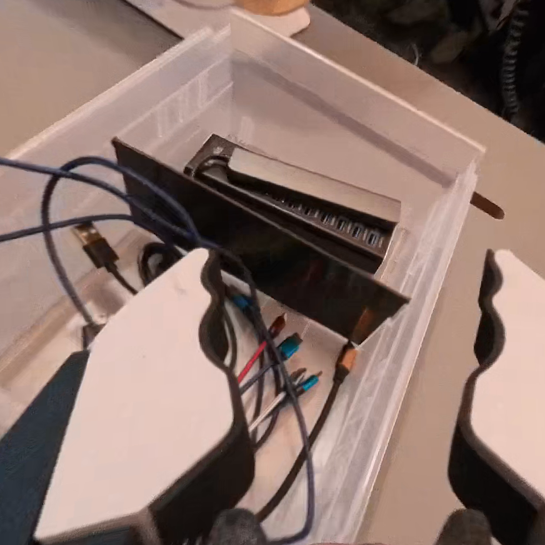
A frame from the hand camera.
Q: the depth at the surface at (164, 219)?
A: 0.308 m
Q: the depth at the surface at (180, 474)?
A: 0.069 m
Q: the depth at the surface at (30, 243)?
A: 0.264 m
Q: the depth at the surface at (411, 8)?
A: 2.089 m
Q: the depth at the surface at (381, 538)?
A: 0.256 m
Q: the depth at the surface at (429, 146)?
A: 0.327 m
